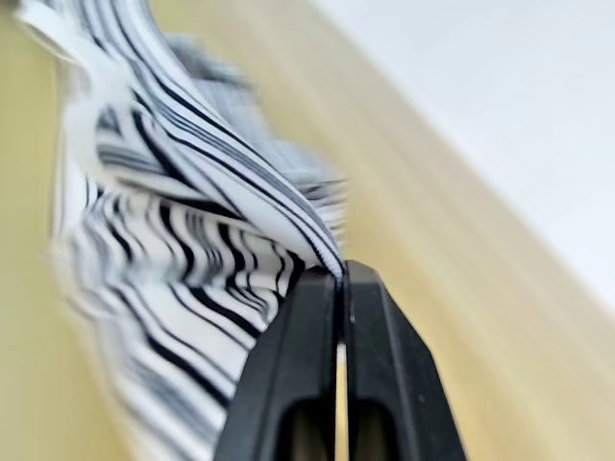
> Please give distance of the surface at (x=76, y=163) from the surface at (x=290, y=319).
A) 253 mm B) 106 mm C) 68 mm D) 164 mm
A
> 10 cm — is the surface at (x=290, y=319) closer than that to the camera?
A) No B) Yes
B
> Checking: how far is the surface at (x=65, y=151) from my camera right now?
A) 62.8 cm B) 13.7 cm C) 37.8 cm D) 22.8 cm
D
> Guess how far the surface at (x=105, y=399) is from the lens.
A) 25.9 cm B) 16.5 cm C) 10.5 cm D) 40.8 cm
B
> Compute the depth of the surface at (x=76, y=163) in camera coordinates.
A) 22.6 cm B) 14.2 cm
A
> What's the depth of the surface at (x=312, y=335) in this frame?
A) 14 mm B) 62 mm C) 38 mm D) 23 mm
B
